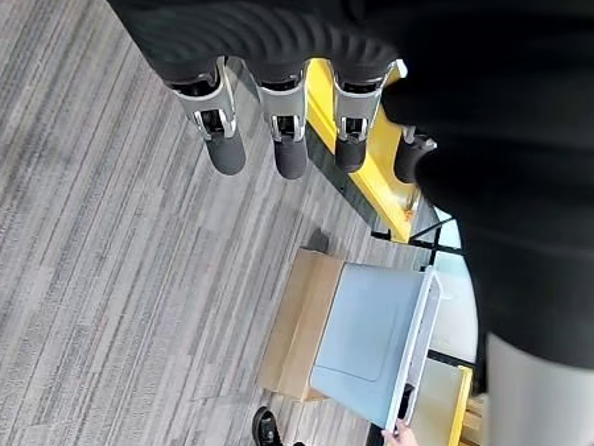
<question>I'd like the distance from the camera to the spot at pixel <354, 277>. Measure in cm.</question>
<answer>approximately 105.1 centimetres</answer>
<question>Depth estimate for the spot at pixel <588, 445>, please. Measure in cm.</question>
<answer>approximately 6.3 centimetres</answer>
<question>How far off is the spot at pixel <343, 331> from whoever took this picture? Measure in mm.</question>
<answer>approximately 1026 millimetres</answer>
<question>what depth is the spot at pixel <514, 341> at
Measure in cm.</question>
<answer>approximately 6.4 centimetres</answer>
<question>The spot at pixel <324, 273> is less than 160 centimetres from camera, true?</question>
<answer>yes</answer>
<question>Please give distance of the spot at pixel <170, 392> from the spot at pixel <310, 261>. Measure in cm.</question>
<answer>approximately 46.5 centimetres</answer>
